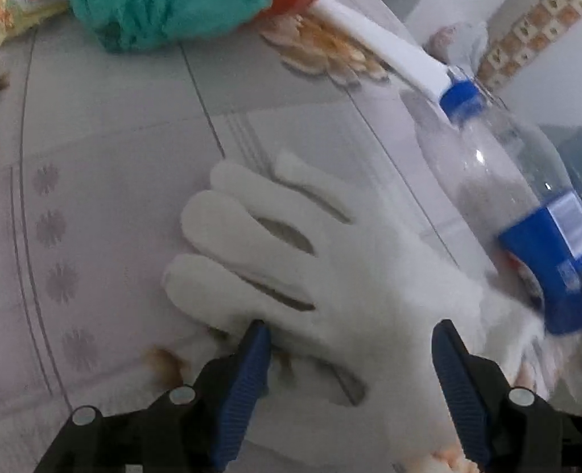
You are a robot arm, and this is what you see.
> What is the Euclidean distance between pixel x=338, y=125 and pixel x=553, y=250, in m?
Straight line: 0.146 meters.
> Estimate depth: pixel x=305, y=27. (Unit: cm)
Somewhere near 24.4 centimeters.
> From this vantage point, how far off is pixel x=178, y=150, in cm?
Its depth is about 15.6 centimeters.
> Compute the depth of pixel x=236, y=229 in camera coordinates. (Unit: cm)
The camera is 14.4 centimeters from pixel x=236, y=229.
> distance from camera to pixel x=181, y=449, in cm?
The camera is 6.1 centimeters from pixel x=181, y=449.
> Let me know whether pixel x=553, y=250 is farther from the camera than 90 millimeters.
Yep
